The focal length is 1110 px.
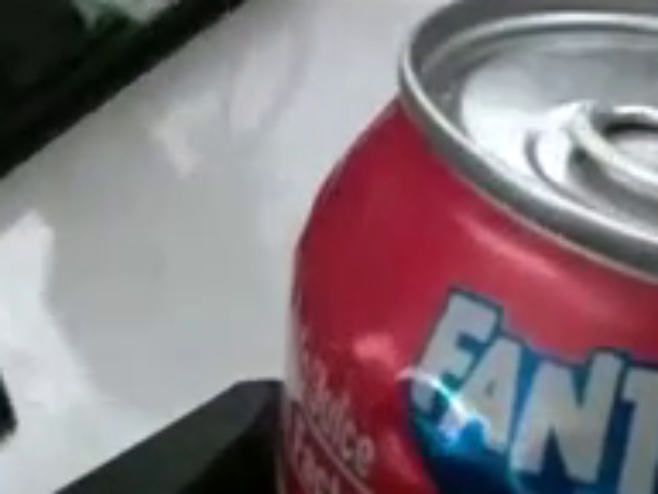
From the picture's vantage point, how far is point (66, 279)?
39.1 centimetres

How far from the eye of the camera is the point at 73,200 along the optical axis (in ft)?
1.392

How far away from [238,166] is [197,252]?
4.2cm

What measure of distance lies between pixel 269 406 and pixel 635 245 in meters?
0.039

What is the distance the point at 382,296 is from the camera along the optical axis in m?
0.079

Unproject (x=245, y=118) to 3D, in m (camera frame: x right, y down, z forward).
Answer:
(-0.028, -0.047, 0.422)

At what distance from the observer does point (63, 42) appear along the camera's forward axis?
0.452m

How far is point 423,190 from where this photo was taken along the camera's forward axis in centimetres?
8.0

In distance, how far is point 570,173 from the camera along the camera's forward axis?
7.8 centimetres

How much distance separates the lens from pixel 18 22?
17.26 inches

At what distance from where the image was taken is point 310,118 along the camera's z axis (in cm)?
40.7

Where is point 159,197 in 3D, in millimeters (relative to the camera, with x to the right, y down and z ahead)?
(-56, -17, 406)

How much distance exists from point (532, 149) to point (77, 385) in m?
0.286

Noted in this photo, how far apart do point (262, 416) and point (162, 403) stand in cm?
24.1

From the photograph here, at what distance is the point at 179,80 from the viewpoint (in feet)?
1.504

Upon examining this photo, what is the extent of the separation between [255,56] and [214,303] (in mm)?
134

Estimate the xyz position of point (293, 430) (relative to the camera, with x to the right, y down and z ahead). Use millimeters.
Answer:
(-2, 14, 87)
